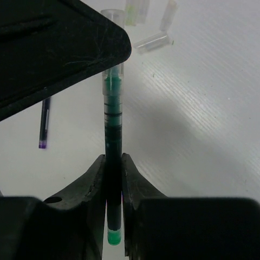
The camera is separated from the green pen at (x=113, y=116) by 11.2 centimetres.
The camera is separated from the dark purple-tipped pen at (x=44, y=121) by 30.8 centimetres.
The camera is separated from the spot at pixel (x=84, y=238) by 6.2 centimetres.
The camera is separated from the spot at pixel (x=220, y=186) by 21.8 centimetres.
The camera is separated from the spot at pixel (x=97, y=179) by 9.7 centimetres.
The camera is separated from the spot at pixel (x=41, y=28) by 7.4 centimetres.
